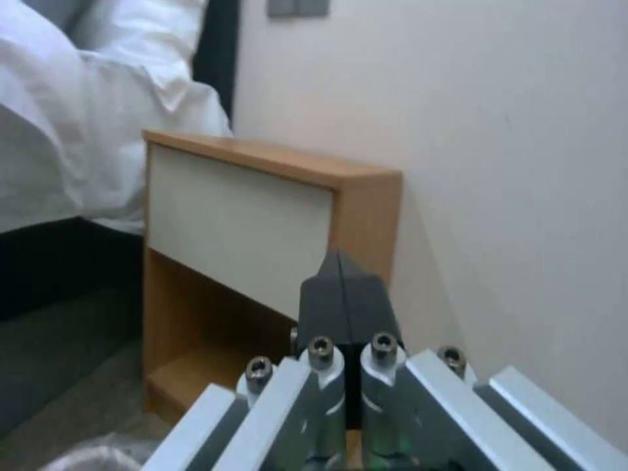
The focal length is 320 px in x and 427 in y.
what depth is the point at (364, 75) at
(a) 47.6 cm (b) 70.7 cm (c) 104.8 cm (d) 155.5 cm
Answer: (b)
what depth is the point at (60, 180) at
(a) 188.1 cm (b) 94.2 cm (c) 47.2 cm (d) 23.6 cm
Answer: (c)
what depth is the point at (549, 156) at
(a) 55.9 cm (b) 103.6 cm (c) 30.2 cm (d) 191.8 cm
Answer: (a)
what depth is the point at (70, 328) at
(a) 31.2 cm (b) 140.4 cm (c) 66.2 cm
Answer: (c)
